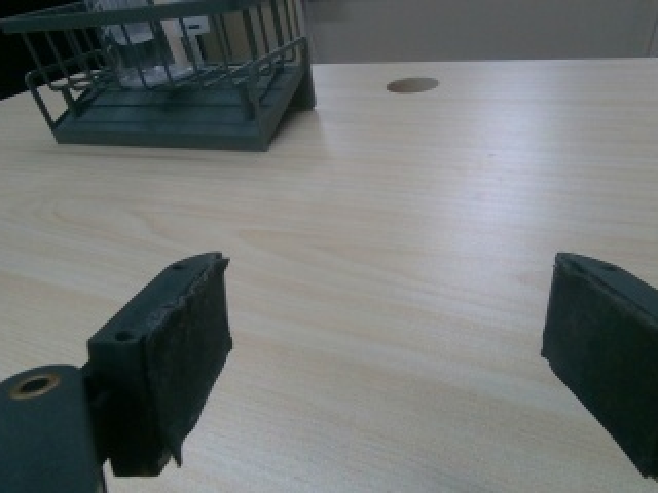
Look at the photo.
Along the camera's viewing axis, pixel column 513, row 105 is three hundred fifty-eight millimetres out.
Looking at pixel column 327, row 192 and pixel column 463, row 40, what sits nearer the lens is pixel column 327, row 192.
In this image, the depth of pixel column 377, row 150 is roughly three hundred sixteen millimetres.
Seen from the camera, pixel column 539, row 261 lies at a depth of one hundred ninety-eight millimetres.
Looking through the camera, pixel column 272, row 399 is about one hundred sixty-two millimetres away.
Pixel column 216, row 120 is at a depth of three hundred sixty-five millimetres.
